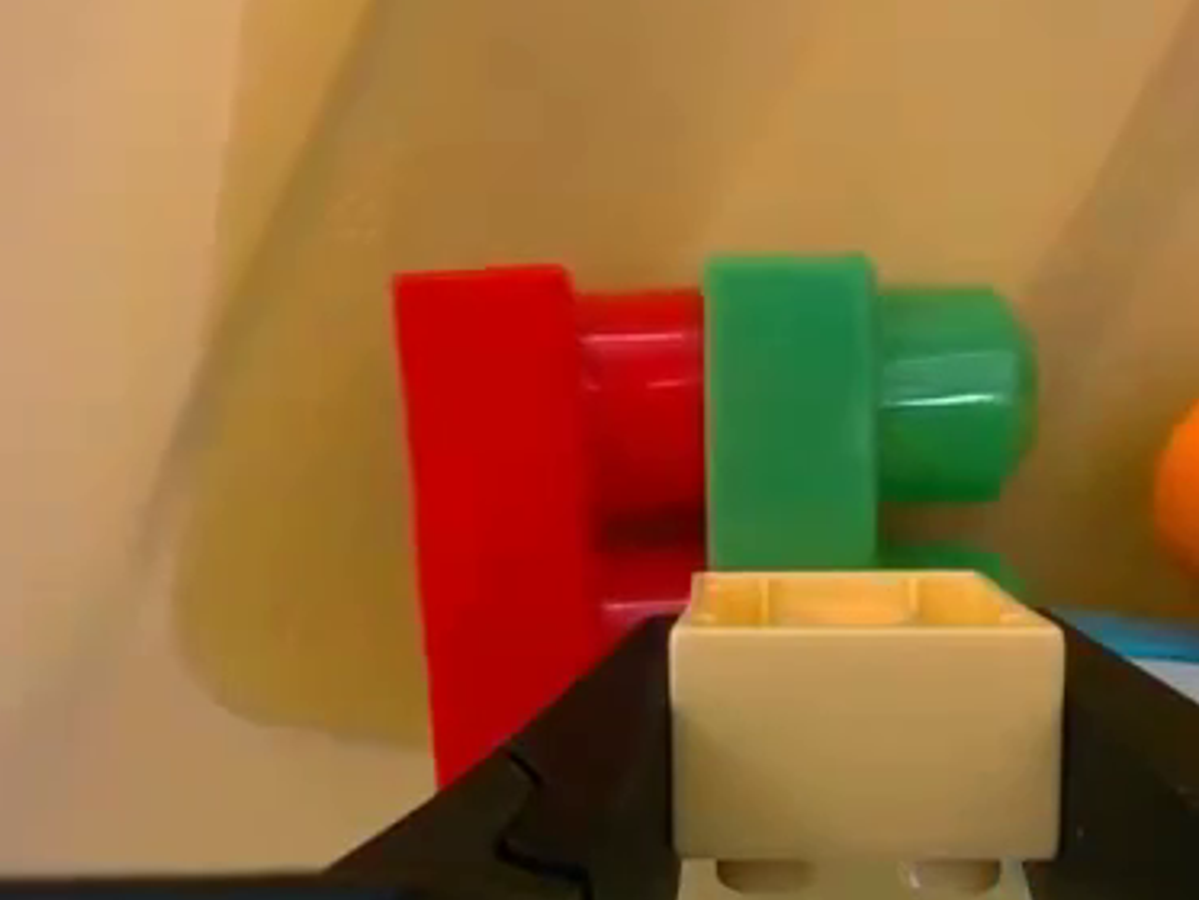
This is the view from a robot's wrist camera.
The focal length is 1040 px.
Suppose the lens faces south horizontally: is the pale yellow studded plastic block near (866, 683) more to the east or west of the image centre?
Answer: west
Is the strip of image to the left of the pale yellow studded plastic block near (866, 683) narrower than the strip to its right?
Answer: no
